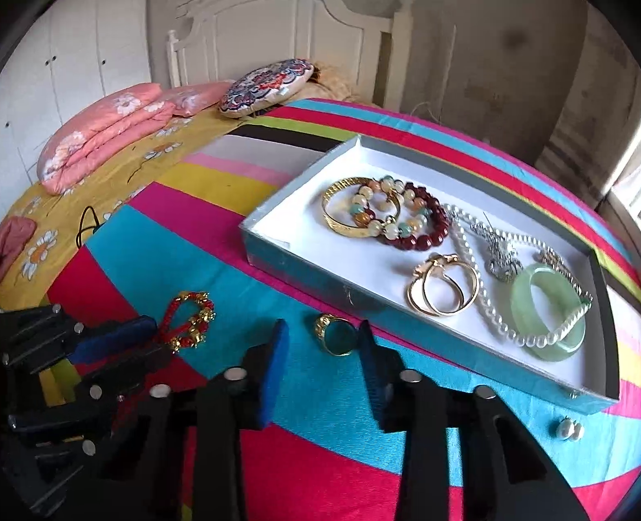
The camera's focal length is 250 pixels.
Q1. How far off is the surface at x=366, y=227 from whoever took this picture?
Options: 6.3in | 3.4in
A1. 6.3in

Q2. So is the surface at x=478, y=359 further from the camera than 6.4in, would you say?
Options: No | Yes
A2. No

Q3. If you measured from the camera, how much farther would the surface at x=220, y=159 be than the surface at x=238, y=251?
Options: 2.1in | 3.6in
A3. 3.6in

Q4. Identify the one closer to the camera: the surface at x=127, y=404 or the surface at x=180, y=282.
Options: the surface at x=127, y=404 | the surface at x=180, y=282
A4. the surface at x=127, y=404

Q5. What distance separates the surface at x=400, y=139 from the camera?
Options: 6.1in | 1.5in | 3.0in | 12.3in
A5. 12.3in

Q6. I need the actual distance from the surface at x=478, y=359 to the surface at x=366, y=227, not the on-screen one.
Options: 7.9in | 2.2in | 4.1in
A6. 4.1in

Q7. Kindly provide the distance between the surface at x=220, y=159 and the surface at x=127, y=404.
Options: 20.4in | 10.1in | 2.5in | 5.0in
A7. 10.1in

